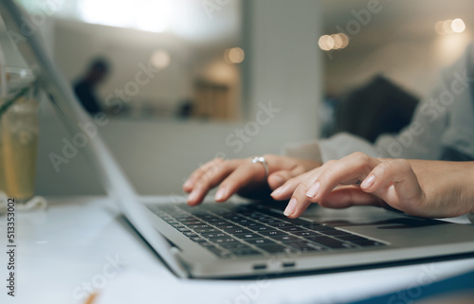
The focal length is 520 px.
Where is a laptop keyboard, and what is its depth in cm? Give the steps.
Position in the image: (254, 231)
Opposite edges: (148, 206), (383, 244)
Size in pixels = sqrt((383 - 148)^2 + (244 - 206)^2) = 238 px
True size: about 18.0 cm
Distance = focal length * true size / size in pixels = 520 * 18.0 / 238 = 39.3 cm
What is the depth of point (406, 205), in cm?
43.3
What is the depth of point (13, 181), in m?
0.58
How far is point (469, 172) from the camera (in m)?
0.46
